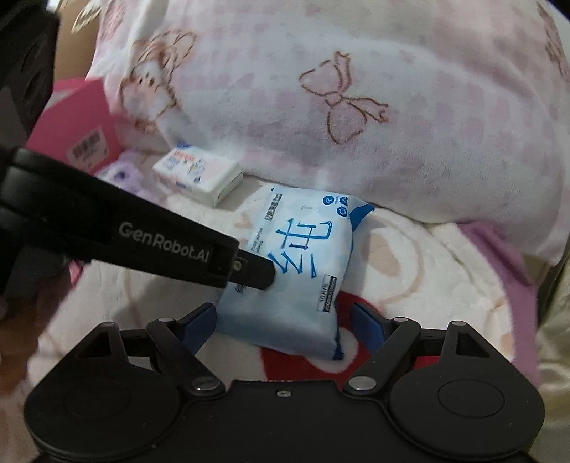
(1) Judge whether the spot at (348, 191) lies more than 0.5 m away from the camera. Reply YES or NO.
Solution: NO.
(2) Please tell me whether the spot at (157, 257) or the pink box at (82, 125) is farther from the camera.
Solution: The pink box at (82, 125), I'd say.
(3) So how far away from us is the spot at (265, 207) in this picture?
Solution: It's roughly 0.192 m from the lens.
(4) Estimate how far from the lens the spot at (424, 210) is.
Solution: 0.196 m, roughly.
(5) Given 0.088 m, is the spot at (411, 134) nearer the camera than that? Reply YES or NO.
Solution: NO.
